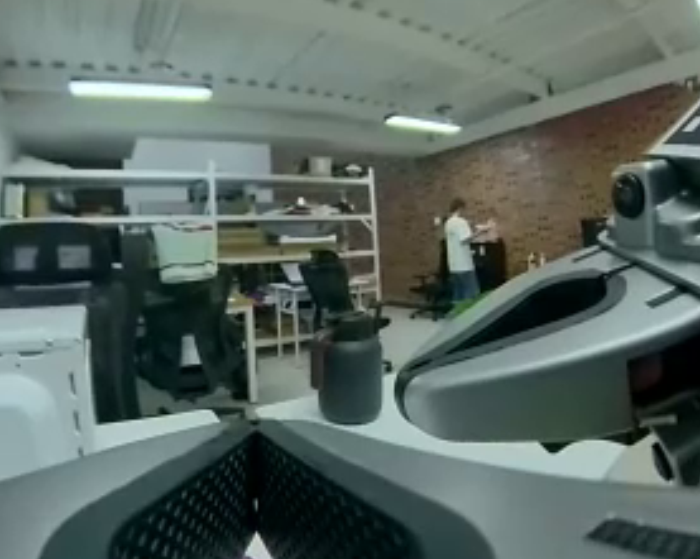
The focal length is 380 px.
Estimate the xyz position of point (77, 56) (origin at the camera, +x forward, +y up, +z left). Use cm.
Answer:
(240.4, 192.4, 230.6)

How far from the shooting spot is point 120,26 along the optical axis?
2.153 m

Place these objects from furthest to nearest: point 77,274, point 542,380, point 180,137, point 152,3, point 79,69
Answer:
point 180,137 > point 79,69 > point 152,3 > point 77,274 > point 542,380

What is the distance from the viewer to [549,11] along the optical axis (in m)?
2.576

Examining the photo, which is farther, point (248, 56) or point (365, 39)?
point (248, 56)

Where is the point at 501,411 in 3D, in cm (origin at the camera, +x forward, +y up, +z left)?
(11.6, -4.0, -4.7)

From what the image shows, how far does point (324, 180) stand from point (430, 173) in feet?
6.728

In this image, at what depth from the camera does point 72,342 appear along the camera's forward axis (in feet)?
1.114

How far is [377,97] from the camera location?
165.35 inches

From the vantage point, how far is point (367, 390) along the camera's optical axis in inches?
30.18

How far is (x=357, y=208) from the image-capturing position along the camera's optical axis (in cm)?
433.7

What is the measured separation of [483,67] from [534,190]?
1.677 meters

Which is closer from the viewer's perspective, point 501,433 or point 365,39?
point 501,433

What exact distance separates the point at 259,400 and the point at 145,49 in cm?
301.9

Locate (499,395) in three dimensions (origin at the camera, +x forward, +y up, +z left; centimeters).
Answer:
(11.5, -3.5, -4.5)

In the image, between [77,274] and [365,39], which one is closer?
[77,274]

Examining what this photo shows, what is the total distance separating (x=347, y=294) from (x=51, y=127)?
3.191m

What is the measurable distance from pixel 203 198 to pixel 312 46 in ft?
5.737

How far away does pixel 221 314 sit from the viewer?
197.0 cm

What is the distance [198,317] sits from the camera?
1870 millimetres

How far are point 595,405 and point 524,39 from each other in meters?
3.958

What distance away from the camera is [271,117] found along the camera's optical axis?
154.13 inches

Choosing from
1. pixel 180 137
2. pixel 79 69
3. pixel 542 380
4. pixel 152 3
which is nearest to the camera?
pixel 542 380
